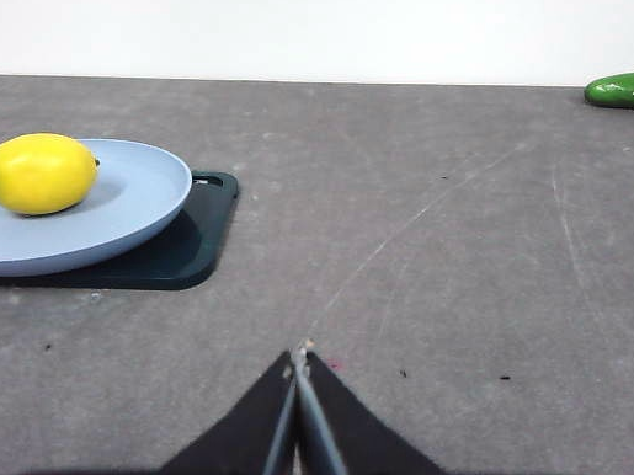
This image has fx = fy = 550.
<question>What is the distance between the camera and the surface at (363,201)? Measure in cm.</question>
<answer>45.7 centimetres</answer>
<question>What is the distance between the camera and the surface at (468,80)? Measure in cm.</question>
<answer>73.8 centimetres</answer>
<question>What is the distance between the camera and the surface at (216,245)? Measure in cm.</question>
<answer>38.3 centimetres</answer>
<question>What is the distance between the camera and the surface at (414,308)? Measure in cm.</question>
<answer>34.0 centimetres</answer>
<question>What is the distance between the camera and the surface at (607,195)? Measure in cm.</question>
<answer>47.2 centimetres</answer>
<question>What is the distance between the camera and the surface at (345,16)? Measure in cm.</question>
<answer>70.3 centimetres</answer>
